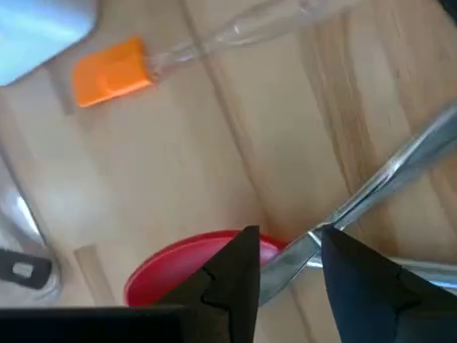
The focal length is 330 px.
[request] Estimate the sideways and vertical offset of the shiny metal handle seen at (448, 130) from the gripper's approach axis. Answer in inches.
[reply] 3.6 inches to the right, 0.9 inches up
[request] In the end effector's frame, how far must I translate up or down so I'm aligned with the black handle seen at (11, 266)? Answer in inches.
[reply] 3.7 inches down
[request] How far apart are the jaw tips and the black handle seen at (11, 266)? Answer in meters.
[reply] roughly 0.260 meters
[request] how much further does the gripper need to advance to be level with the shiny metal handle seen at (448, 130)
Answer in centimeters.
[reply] roughly 7.8 centimeters
